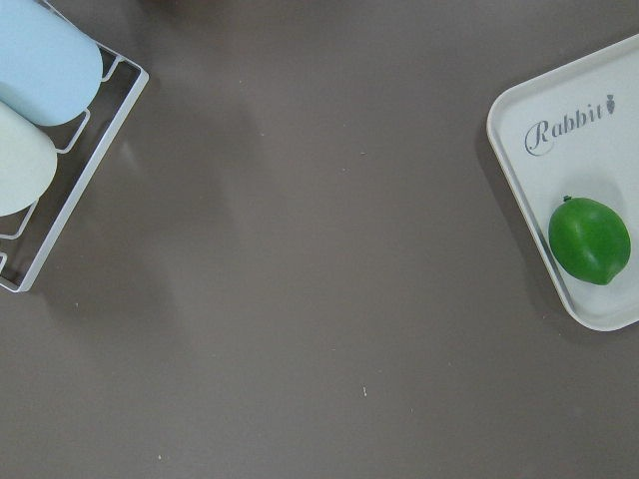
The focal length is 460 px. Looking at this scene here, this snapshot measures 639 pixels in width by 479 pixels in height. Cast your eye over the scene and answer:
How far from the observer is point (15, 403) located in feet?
1.344

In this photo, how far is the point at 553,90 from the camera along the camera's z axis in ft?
1.318

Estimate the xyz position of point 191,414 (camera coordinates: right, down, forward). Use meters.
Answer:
(-0.112, 0.150, 0.404)

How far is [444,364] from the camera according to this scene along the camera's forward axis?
0.398m

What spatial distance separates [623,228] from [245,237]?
0.993 feet

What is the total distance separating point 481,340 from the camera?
39.7 cm

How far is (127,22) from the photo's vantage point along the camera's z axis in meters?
0.419

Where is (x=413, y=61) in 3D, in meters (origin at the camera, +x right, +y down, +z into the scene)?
(0.083, -0.159, 0.409)

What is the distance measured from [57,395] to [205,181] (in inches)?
9.05

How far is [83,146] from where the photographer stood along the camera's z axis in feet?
1.358

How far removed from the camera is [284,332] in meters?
0.404

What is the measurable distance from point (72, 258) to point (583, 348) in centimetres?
45.1

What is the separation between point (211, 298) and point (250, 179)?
0.111 metres

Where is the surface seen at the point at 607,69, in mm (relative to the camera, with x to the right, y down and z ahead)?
(249, -150, 401)

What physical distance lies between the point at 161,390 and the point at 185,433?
4.3cm

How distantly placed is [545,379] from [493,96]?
0.814 ft

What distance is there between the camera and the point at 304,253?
1.330ft

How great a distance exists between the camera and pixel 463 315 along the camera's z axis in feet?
1.308
